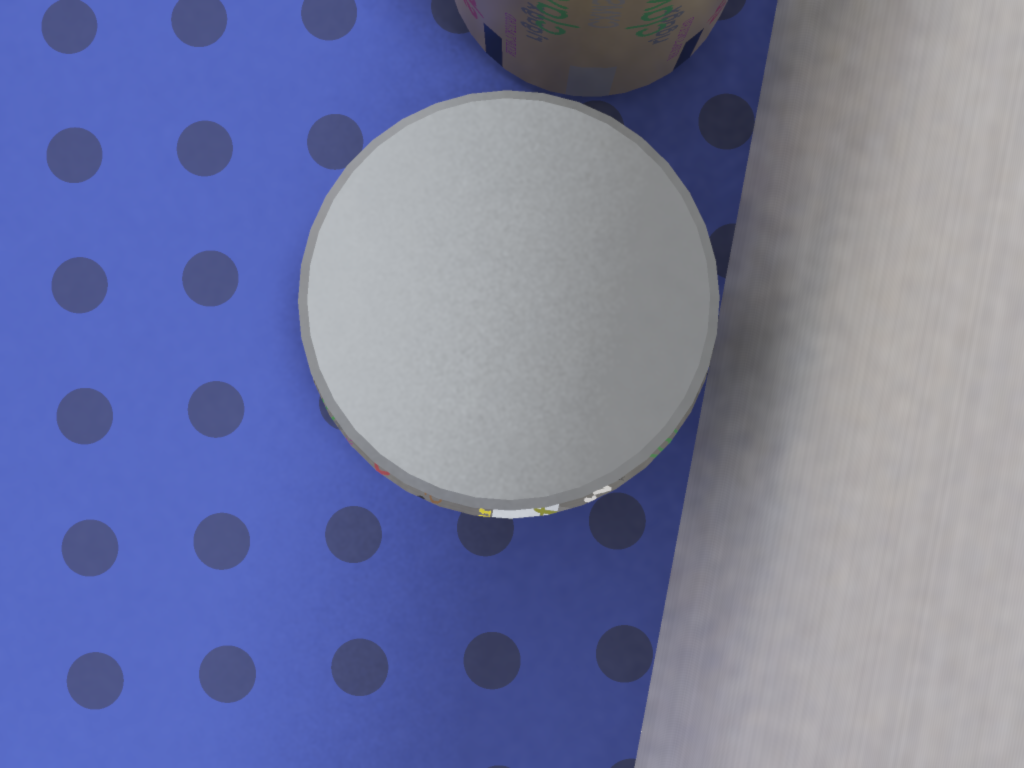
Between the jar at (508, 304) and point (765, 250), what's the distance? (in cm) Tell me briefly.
Around 8.0 cm, point to point.
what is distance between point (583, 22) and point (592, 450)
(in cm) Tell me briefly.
9.8 cm
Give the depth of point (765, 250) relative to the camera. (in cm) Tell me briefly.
Roughly 22.9 cm.
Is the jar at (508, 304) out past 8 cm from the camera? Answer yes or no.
Yes.
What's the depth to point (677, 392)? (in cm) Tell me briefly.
It's roughly 17.5 cm from the lens.
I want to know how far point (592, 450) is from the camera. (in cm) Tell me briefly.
The camera is 17.5 cm from point (592, 450).
